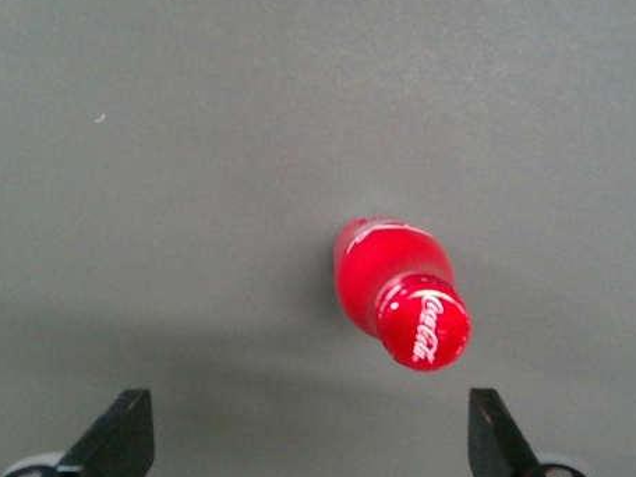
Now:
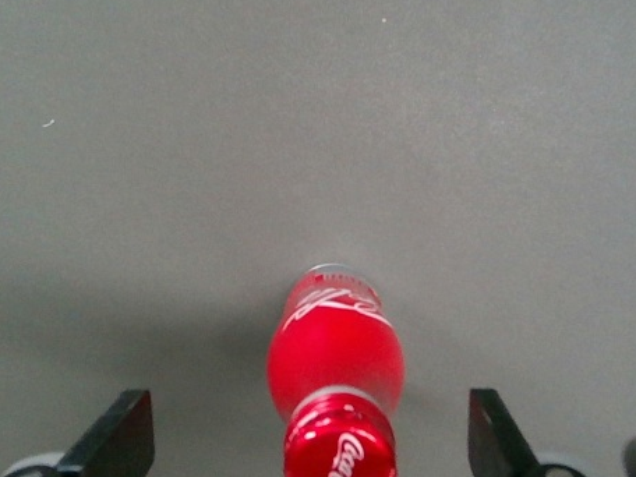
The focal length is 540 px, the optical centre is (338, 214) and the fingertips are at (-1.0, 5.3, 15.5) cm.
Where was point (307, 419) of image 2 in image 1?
[390, 296]
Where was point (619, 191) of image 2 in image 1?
[618, 116]
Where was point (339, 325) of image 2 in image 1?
[395, 238]
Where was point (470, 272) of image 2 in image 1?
[493, 205]
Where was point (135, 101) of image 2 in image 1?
[175, 88]
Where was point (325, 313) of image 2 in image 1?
[381, 233]
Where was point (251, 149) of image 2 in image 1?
[284, 119]
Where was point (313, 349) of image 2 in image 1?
[377, 256]
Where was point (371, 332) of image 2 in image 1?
[423, 239]
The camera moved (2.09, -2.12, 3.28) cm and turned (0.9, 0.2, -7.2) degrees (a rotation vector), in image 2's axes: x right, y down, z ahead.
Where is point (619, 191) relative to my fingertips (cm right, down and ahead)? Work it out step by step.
Same point in image 1: (618, 116)
Lens distortion: small
Without the rotation = (618, 116) rotated by (-0.9, -0.2, 7.2) degrees = (624, 160)
Shift in y = 160 - 191 = -31 px
Pixels from centre = 160 - 214 = -54 px
Depth = (focal length · move down - pixels from centre · move ahead) / shift = (540 · (-2.12) - (-54) · 3.28) / (-31) = (-1144.8 - (-177.12)) / (-31) = -967.68 / (-31) = 31.2 cm
Right of the camera ≈ 16.5 cm
Down from the camera ≈ -1.3 cm
Offset = (right, down, depth) - fingertips = (16.5, -1.3, 31.2) - (-1.0, 5.3, 15.5) = (17.5, -6.6, 15.7) cm
Between the fingers? no
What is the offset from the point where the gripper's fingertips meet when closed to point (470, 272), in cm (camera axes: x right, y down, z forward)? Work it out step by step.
Same point in image 1: (493, 205)
Lens distortion: small
Without the rotation = (493, 205) rotated by (-0.9, -0.2, 7.2) degrees = (490, 233)
Shift in y = 233 - 272 = -39 px
Pixels from centre = 233 - 214 = 19 px
Depth = (focal length · move down - pixels from centre · move ahead) / shift = (540 · (-2.12) - 19 · 3.28) / (-39) = (-1144.8 - 62.32) / (-39) = -1207.12 / (-39) = 31.0 cm
Right of the camera = (x - centre x) · depth / focal length = (470 - 338) · 31.0 / 540 = 7.6 cm
Down from the camera = (y - centre y) · depth / focal length = (272 - 214) · 31.0 / 540 = 3.3 cm
Offset = (right, down, depth) - fingertips = (7.6, 3.3, 31.0) - (-1.0, 5.3, 15.5) = (8.6, -2.0, 15.5) cm
Between the fingers? no
